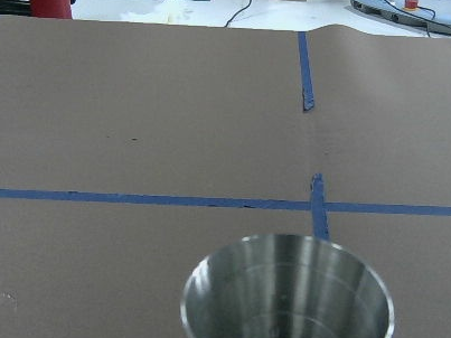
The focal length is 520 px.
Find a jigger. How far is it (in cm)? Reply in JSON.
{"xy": [288, 317], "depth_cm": 14.7}
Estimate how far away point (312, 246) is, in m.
0.14
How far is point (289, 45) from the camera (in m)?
0.65
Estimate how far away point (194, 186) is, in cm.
36.9
